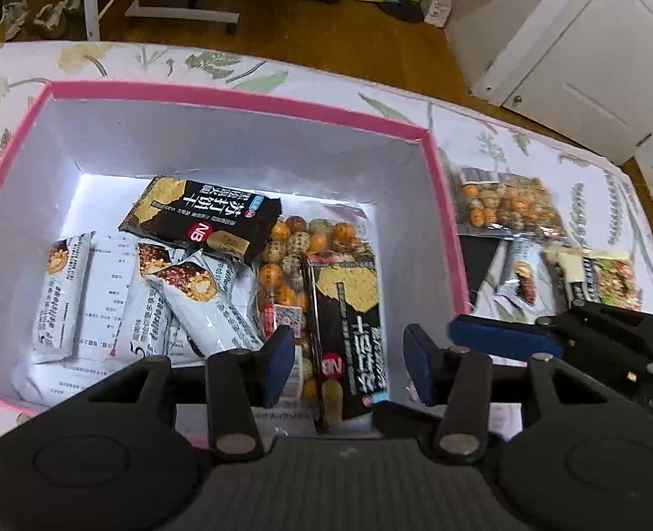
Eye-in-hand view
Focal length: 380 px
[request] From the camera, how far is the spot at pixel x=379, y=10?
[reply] 134.3 centimetres
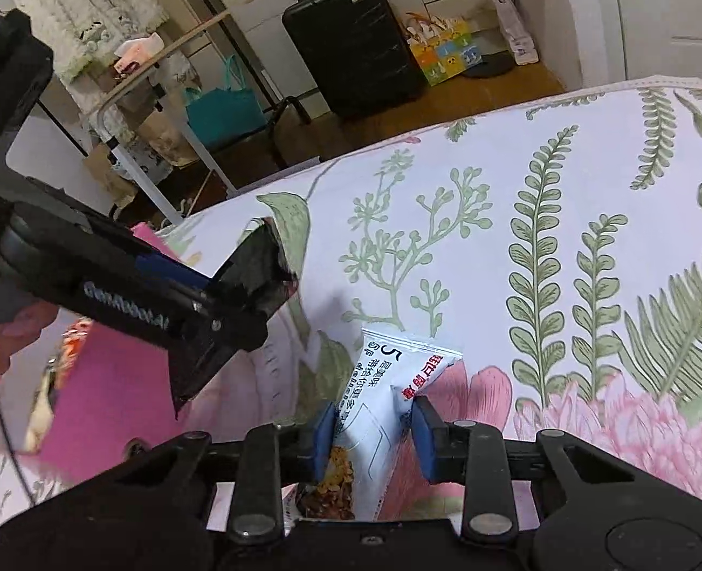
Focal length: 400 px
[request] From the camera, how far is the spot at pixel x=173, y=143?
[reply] 143.8 centimetres
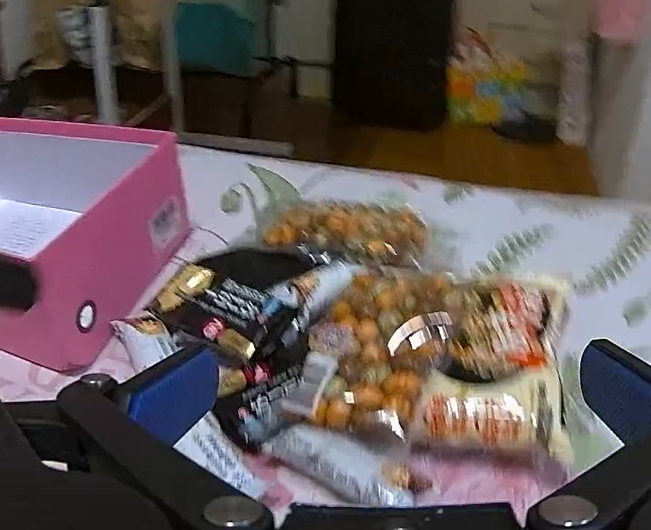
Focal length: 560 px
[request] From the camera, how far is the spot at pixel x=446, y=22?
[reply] 153.2 centimetres
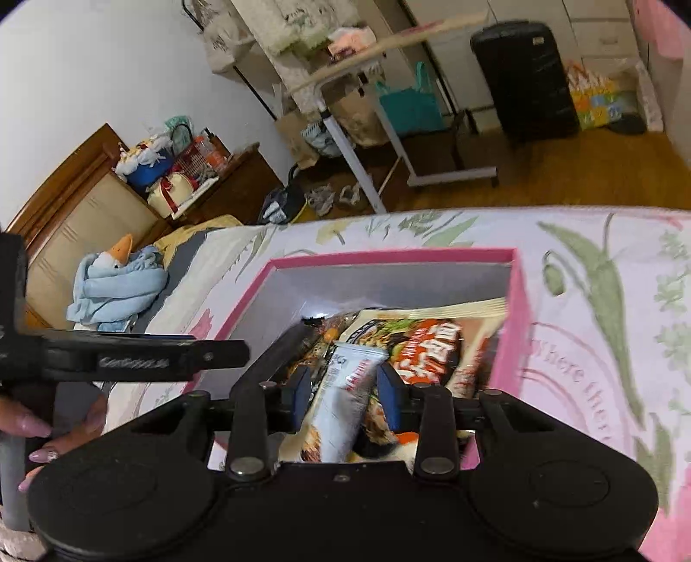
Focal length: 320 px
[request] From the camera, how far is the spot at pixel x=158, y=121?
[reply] 117.7 centimetres
